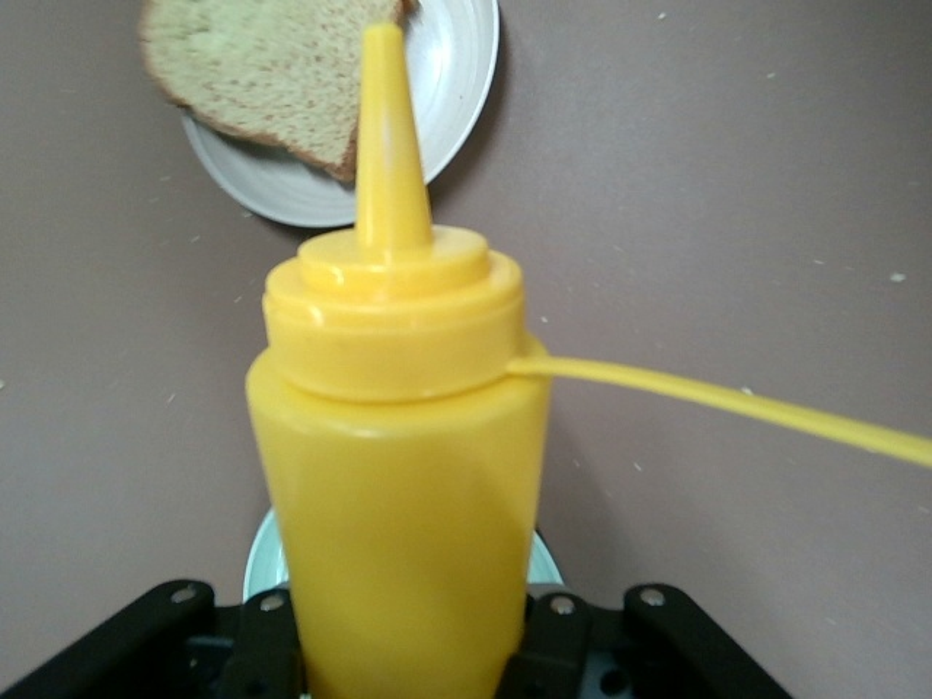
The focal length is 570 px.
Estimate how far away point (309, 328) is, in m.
0.075
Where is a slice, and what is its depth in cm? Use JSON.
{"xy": [264, 69], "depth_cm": 31.8}
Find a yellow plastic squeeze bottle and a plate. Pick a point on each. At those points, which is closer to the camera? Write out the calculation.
Yellow plastic squeeze bottle: at (399, 437), depth ≈ 7.4 cm
Plate: at (452, 44), depth ≈ 31.4 cm
Compare the depths: 7.4 < 31.4
Closer to the camera: yellow plastic squeeze bottle
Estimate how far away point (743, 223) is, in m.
0.289
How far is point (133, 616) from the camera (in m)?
0.108
